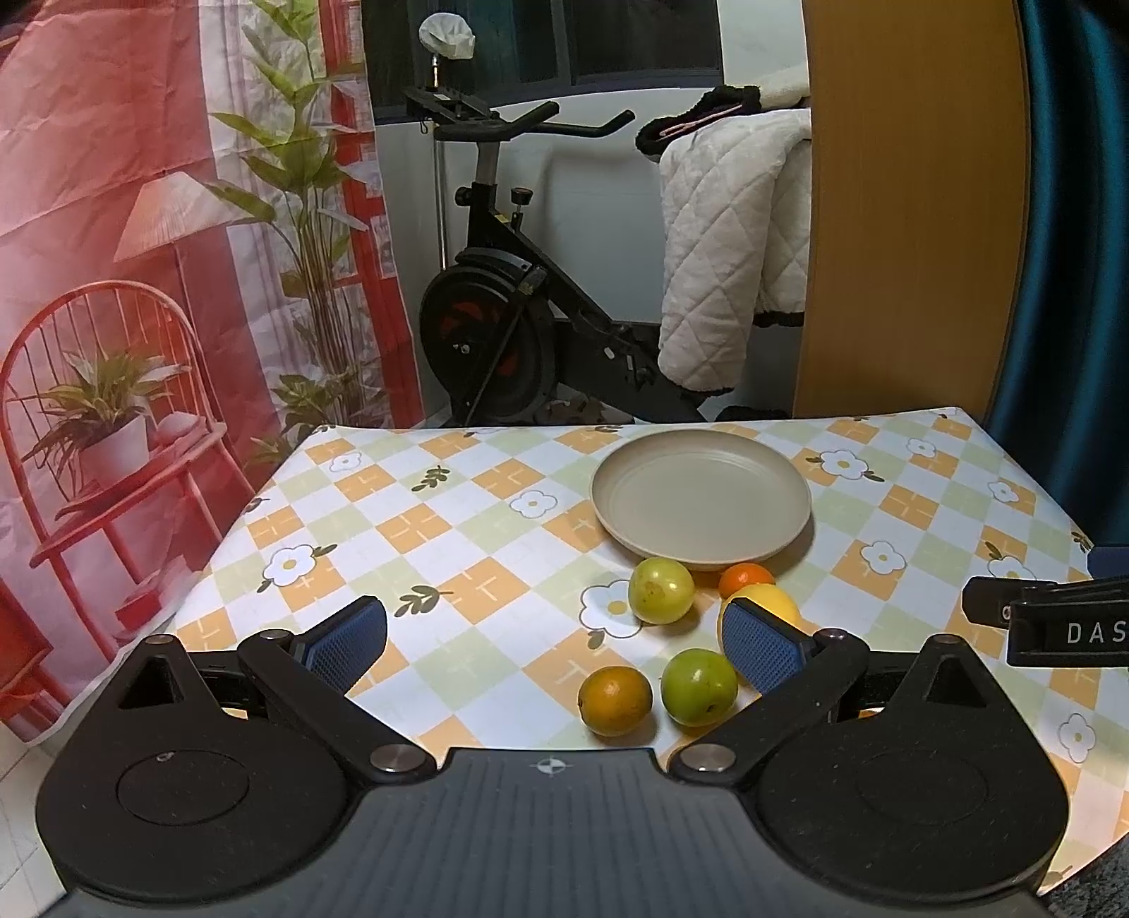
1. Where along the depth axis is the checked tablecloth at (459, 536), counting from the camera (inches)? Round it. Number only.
18
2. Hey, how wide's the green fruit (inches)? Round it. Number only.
2
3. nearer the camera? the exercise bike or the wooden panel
wooden panel
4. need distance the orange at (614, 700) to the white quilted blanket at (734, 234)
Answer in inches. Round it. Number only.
30
